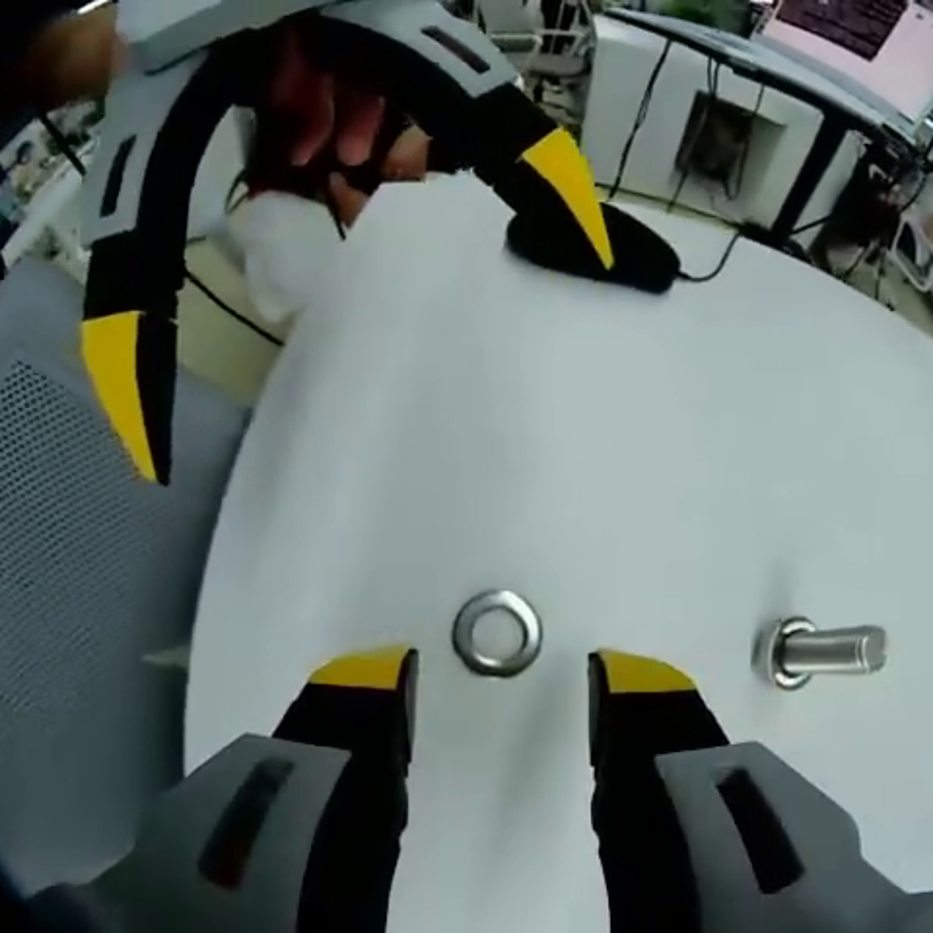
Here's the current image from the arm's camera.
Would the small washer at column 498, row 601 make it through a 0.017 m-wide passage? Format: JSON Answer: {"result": false}
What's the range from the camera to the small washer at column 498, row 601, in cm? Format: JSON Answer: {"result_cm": 16.2}
